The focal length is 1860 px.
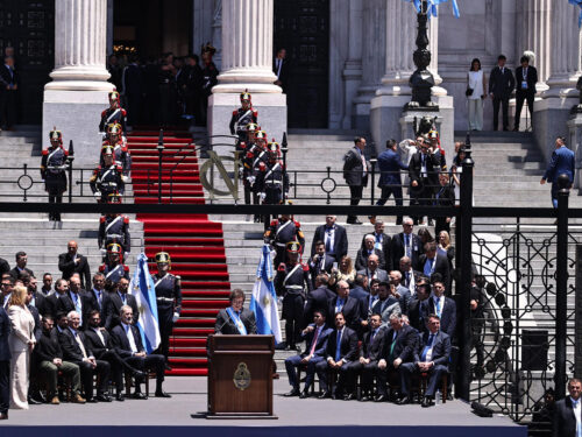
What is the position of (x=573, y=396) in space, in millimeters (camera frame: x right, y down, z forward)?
(3422, 2160, 22709)

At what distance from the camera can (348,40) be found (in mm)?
47025

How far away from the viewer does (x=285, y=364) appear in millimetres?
28055

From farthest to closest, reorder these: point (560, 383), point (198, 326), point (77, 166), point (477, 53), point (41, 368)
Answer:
1. point (477, 53)
2. point (77, 166)
3. point (198, 326)
4. point (41, 368)
5. point (560, 383)

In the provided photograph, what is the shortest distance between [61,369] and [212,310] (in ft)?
19.7

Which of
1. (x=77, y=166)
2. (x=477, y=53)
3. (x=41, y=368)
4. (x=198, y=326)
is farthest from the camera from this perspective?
(x=477, y=53)

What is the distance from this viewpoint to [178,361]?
30.2 meters

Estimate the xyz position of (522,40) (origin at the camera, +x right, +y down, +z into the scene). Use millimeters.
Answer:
(5737, -4424, 46483)

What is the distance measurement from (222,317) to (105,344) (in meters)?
1.76

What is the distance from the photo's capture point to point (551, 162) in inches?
1477

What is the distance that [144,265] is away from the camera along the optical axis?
92.1 feet

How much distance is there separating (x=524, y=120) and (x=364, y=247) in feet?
54.9

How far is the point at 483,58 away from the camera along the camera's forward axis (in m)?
47.4

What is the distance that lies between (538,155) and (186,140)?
8026mm

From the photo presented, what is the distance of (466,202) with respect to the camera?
72.8 feet

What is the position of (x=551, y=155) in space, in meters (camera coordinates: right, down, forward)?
(5.87, -1.42, 42.27)

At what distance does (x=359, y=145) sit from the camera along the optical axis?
3674 cm

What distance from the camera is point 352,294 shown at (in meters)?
28.3

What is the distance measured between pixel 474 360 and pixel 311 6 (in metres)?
19.9

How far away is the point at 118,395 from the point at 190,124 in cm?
1747

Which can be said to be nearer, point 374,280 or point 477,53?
point 374,280

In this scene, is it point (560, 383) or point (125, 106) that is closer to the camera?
point (560, 383)

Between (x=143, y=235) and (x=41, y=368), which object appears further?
(x=143, y=235)
